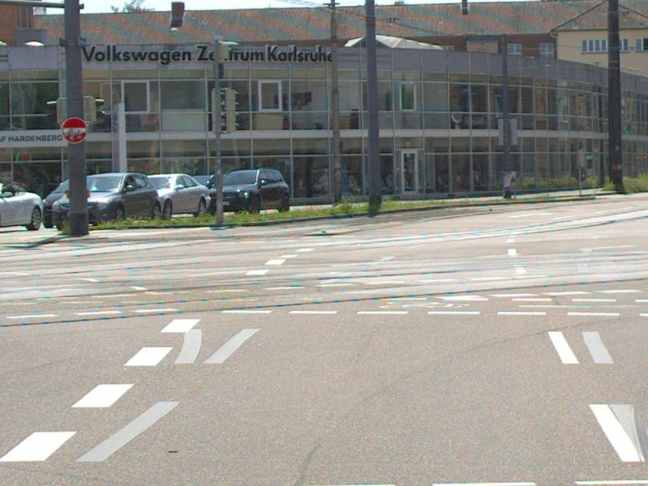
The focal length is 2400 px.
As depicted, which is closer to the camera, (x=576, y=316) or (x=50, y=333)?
(x=50, y=333)

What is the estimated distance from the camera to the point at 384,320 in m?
22.9

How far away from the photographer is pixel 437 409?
610 inches

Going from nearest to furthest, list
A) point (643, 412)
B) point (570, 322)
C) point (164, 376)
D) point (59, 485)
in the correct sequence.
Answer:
point (59, 485) → point (643, 412) → point (164, 376) → point (570, 322)

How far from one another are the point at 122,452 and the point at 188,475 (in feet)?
4.23

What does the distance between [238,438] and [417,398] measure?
255 centimetres

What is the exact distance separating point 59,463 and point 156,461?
1.71ft

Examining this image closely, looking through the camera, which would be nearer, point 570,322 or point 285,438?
point 285,438

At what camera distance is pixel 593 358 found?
62.7ft

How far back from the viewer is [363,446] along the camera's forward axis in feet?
44.6

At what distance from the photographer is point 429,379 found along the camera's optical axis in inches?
692

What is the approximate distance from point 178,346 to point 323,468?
778 centimetres

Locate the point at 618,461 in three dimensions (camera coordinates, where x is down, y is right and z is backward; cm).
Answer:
(118, 160, -1302)

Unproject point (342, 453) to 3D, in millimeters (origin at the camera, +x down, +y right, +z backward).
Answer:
(1158, 102, -13292)

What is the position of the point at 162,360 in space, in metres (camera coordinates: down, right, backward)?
(0.93, -1.27, -19.03)

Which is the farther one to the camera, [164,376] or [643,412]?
[164,376]

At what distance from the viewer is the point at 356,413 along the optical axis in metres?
15.4

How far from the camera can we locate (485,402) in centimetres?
1597

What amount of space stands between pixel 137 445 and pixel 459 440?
1.83 m

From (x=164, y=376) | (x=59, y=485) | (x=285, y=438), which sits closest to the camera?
(x=59, y=485)

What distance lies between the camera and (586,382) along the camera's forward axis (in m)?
17.3

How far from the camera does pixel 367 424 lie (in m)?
14.7

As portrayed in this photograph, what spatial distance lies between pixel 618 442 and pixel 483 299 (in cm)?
1199
